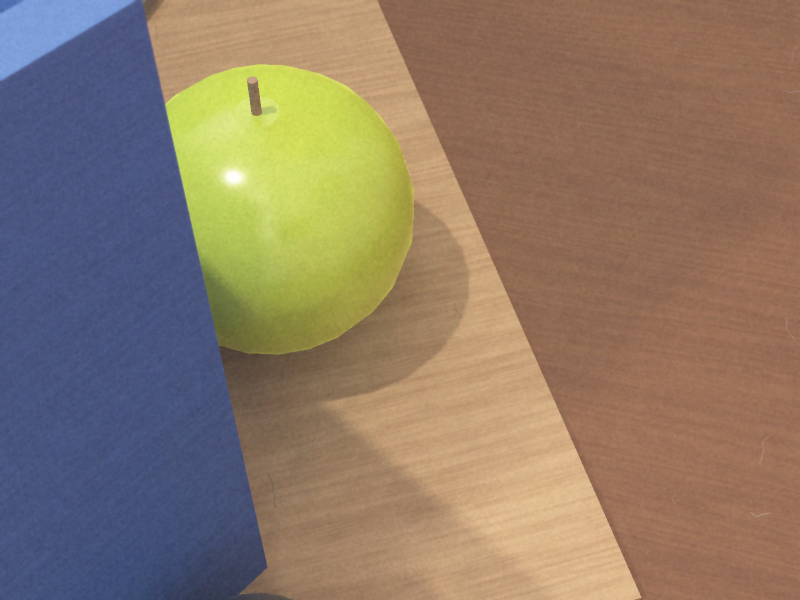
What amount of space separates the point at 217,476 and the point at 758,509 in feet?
0.464

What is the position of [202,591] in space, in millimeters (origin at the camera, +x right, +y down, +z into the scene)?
(-44, 65, 255)

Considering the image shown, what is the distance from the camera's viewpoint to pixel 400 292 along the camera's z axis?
0.326 metres

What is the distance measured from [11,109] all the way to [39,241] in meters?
0.022

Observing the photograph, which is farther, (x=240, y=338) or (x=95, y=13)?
(x=240, y=338)

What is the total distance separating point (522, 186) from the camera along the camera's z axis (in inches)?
13.93

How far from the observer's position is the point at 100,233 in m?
0.159

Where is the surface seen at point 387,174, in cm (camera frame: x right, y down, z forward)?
(-0.3, -3.1, 27.8)

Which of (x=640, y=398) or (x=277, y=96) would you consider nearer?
(x=277, y=96)

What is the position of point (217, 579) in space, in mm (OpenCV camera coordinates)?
(-41, 63, 257)

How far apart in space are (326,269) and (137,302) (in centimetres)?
9.7

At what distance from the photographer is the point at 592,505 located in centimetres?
28.6

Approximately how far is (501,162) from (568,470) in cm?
11.1

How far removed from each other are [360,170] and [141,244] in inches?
4.34

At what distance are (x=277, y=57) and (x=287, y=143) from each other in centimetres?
13.0

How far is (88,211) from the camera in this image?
0.508ft

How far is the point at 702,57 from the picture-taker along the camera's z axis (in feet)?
1.279

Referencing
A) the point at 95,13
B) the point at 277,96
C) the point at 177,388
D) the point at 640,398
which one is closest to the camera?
the point at 95,13

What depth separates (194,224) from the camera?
0.866 ft

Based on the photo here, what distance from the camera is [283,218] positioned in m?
0.262

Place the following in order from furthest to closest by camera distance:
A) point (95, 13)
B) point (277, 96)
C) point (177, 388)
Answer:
1. point (277, 96)
2. point (177, 388)
3. point (95, 13)

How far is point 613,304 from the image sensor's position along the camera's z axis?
1.071ft

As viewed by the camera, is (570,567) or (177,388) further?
(570,567)
